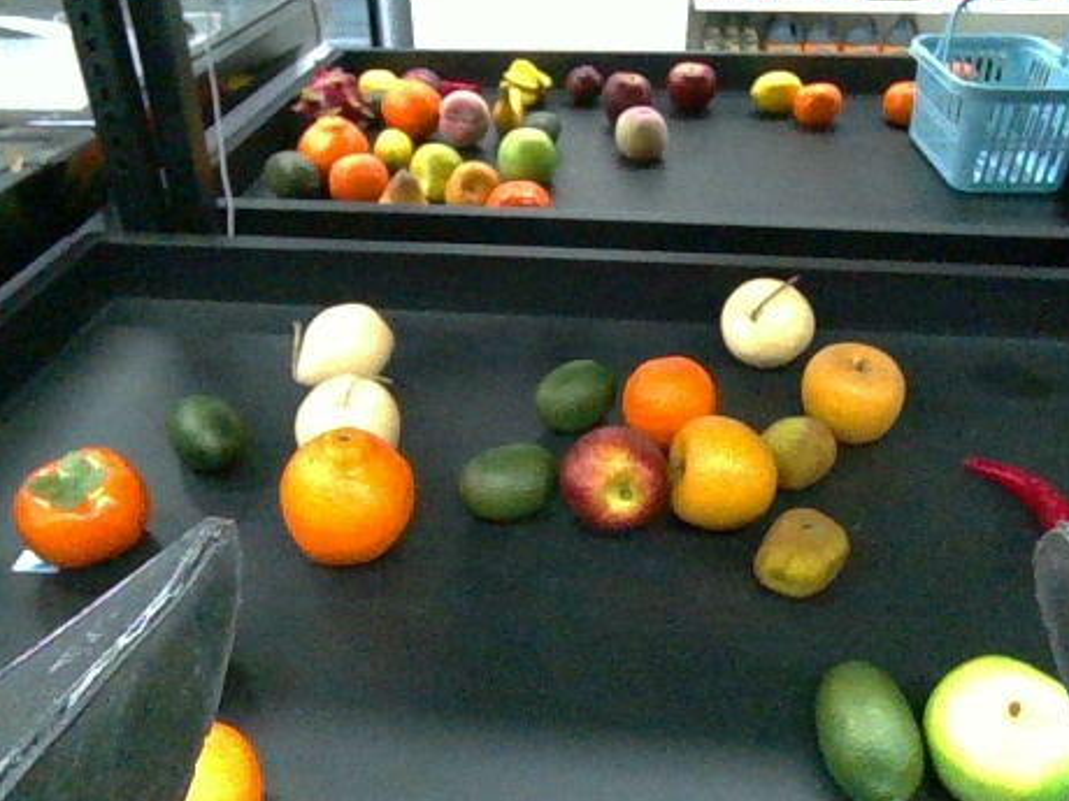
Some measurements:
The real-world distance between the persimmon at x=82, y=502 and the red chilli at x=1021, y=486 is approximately 70.8 centimeters.
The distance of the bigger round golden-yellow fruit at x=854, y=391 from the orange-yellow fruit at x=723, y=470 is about 16.3 centimeters.
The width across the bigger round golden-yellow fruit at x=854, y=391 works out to 8.5 centimeters.
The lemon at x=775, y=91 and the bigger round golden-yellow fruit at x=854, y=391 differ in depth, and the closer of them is the bigger round golden-yellow fruit.
